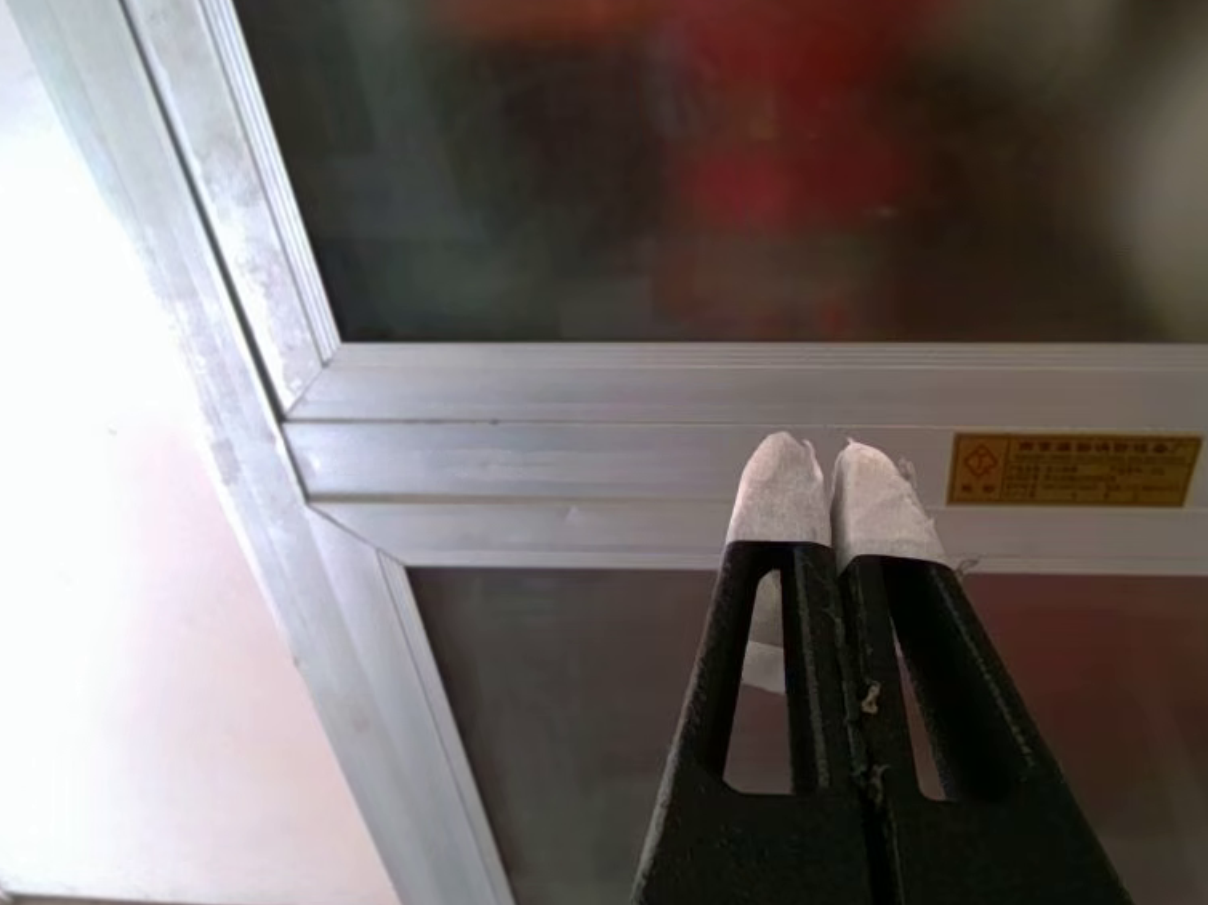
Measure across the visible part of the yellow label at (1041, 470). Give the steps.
Actual size ≈ 9.0 cm
Edge pixels: (950, 470), (1194, 470)
Size in pixels = 1194 - 950 = 244 px
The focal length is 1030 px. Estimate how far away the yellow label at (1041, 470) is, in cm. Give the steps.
Distance = focal length * actual size / size in pixels = 1030 * 9.0 / 244 = 38.0 cm
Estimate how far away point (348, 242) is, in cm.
36.4
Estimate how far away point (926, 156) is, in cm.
33.4
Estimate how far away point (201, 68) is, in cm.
32.0
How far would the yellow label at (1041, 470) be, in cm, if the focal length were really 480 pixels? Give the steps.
Distance = focal length * actual size / size in pixels = 480 * 9.0 / 244 = 17.7 cm
